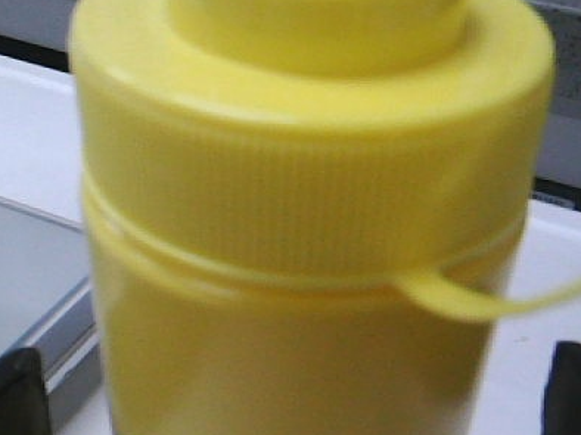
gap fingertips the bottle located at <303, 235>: 5.0 centimeters
